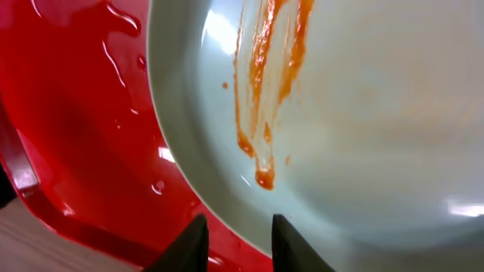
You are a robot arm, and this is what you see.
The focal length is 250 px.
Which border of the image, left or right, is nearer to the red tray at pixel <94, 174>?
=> left
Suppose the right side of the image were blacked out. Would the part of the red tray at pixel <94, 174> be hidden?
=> no
